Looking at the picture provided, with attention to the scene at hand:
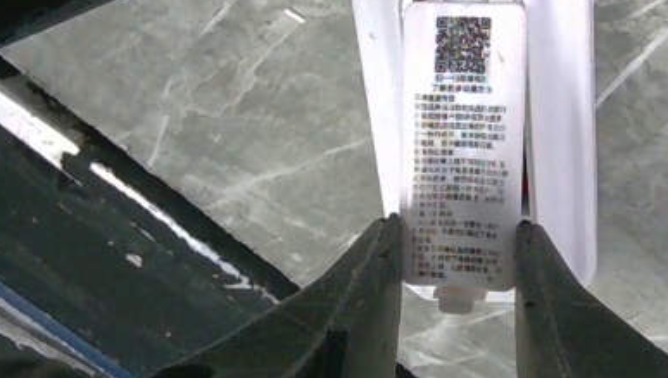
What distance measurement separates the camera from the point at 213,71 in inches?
7.53

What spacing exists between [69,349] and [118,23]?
10.9 centimetres

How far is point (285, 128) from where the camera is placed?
193 mm

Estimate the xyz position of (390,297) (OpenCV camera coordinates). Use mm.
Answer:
(9, 17, 119)

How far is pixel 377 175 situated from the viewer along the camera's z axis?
0.625 feet

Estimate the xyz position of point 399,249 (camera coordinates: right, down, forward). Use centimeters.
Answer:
(1.2, 1.1, 13.8)

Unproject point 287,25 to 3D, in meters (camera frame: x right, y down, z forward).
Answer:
(-0.010, -0.038, 0.178)

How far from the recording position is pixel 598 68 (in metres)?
0.158

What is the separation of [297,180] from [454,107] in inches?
2.72

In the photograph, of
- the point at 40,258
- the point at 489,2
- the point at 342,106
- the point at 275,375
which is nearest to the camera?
the point at 275,375

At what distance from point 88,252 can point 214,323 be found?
41 millimetres

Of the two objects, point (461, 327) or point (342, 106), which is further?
point (461, 327)

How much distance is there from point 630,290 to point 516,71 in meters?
0.081

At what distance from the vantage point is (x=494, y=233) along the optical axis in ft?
0.463

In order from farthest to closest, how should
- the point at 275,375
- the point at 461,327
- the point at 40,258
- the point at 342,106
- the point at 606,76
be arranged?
the point at 40,258 > the point at 461,327 > the point at 342,106 > the point at 606,76 > the point at 275,375

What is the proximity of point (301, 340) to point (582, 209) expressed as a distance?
8.9 centimetres

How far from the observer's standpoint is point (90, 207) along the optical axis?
22.5 centimetres

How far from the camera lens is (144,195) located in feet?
0.714

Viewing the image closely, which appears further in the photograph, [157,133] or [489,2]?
[157,133]

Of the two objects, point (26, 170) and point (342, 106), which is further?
point (26, 170)

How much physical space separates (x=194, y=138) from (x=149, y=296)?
2.22 inches

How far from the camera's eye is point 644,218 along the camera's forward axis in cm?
17.2

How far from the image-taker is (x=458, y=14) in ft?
0.442
